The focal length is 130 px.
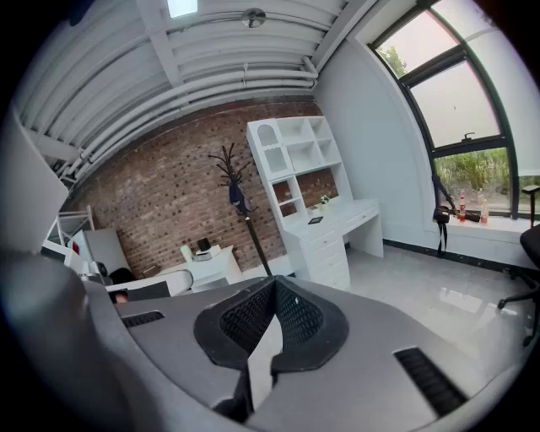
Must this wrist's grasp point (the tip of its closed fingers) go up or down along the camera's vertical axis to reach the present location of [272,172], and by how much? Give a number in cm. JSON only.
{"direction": "up", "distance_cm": 47.1}

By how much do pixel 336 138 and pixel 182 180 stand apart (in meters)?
2.095

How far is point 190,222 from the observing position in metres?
1.311

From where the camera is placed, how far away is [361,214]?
42.28 inches

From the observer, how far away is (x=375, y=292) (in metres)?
0.906

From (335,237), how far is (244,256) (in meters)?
1.050

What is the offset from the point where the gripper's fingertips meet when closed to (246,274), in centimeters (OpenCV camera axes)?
(-34.6, 67.4, 136.6)

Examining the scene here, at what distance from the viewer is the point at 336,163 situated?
1399mm

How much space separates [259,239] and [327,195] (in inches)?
43.90

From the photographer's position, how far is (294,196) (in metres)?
1.440

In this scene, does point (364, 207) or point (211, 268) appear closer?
point (211, 268)

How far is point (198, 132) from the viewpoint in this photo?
1261mm

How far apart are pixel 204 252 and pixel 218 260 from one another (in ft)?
0.769

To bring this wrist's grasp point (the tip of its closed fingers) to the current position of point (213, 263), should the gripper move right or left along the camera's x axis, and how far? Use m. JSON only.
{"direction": "left", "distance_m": 0.531}

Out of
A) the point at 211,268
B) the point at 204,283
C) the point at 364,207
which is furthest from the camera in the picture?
the point at 364,207

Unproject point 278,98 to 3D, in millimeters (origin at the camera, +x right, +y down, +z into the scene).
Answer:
(52, -1728, 1472)

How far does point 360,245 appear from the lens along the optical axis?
156.0 centimetres

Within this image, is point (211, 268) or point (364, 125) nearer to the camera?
point (211, 268)

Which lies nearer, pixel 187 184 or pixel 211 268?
pixel 211 268

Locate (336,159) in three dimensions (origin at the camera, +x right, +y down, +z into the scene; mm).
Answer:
(774, -725, 1449)

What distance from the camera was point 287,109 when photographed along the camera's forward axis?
150.7 cm

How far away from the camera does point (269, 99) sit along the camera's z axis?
56.72 inches

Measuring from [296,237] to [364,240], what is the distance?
1141 mm

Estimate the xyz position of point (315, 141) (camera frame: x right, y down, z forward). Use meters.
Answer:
(0.460, -0.863, 1.312)

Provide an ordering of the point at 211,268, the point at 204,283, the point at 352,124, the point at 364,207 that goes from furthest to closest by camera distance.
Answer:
the point at 352,124 > the point at 364,207 > the point at 211,268 > the point at 204,283

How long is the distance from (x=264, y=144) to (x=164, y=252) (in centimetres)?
172.5

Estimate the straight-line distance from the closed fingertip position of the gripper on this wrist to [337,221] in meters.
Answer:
1.033
